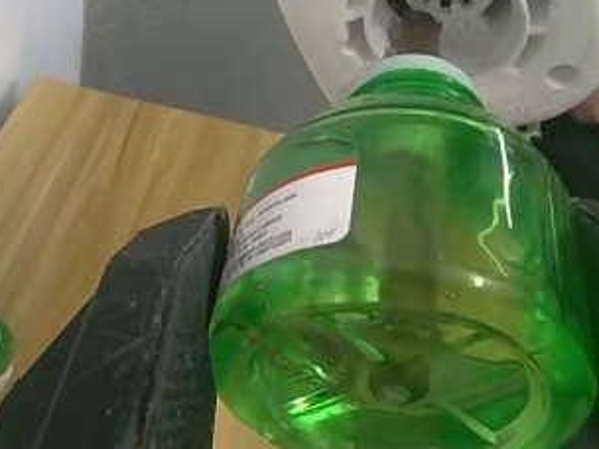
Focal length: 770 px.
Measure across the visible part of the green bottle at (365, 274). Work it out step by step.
Physical size: about 4.0 cm
Edge pixels: (219, 294), (573, 248)
Size in pixels = sqrt((573 - 219)^2 + (294 - 248)^2) = 357 px
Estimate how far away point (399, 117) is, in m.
0.092
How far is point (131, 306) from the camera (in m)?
0.072
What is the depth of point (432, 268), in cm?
7.6
